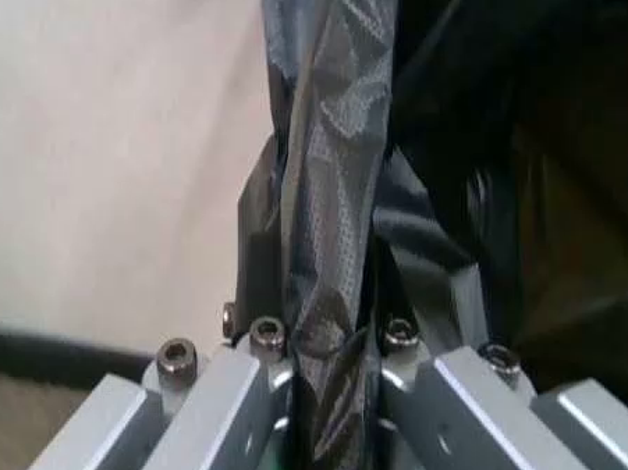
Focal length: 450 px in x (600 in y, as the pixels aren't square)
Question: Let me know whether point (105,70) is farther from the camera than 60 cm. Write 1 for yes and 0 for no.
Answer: 0

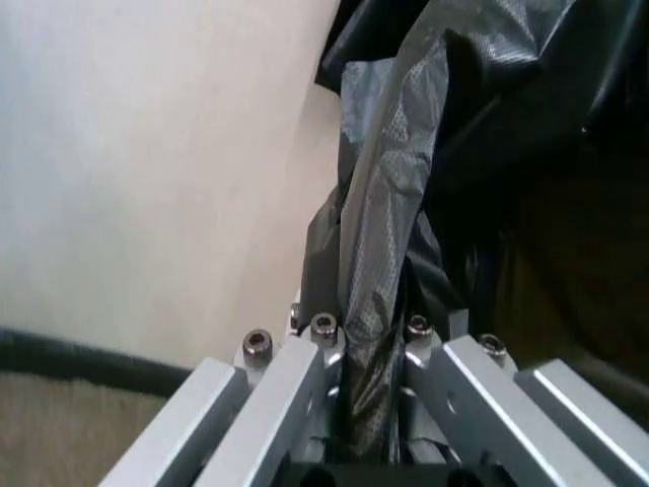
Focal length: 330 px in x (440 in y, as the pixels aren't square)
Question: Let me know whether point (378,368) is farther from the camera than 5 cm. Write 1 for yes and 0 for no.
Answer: 1

